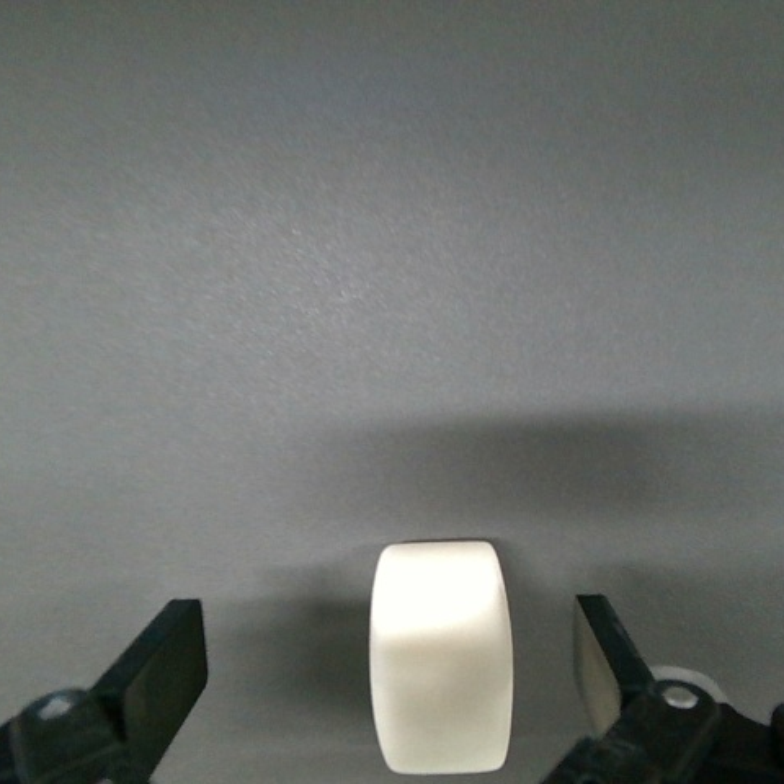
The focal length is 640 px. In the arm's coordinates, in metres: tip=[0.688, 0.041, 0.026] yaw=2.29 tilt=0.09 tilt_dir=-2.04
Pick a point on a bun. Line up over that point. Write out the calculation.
Bun: pixel (443, 680)
Where the gripper would land: (391, 638)
Gap right in the picture ~ 0.014 m
Gap up in the picture ~ -0.007 m
Picture right, in the arm's axes = (cos(yaw), sin(yaw)) = (cos(2.29), sin(2.29)) = (-0.659, 0.752)
Picture up, in the arm's axes = (-sin(yaw), cos(yaw)) = (-0.752, -0.659)
Move = gap right * picture right + gap up * picture up = 0.014 * (-0.659, 0.752) + (-0.007) * (-0.752, -0.659) = (-0.004, 0.015) m
Goal = tip + move = (0.688, 0.041) + (-0.004, 0.015) = (0.684, 0.056) m
Length of the move = sqrt((-0.004)**2 + 0.015**2) = 0.016 m
Lined up to begin with (within 0.02 m)? 0.016 < 0.02, so yes
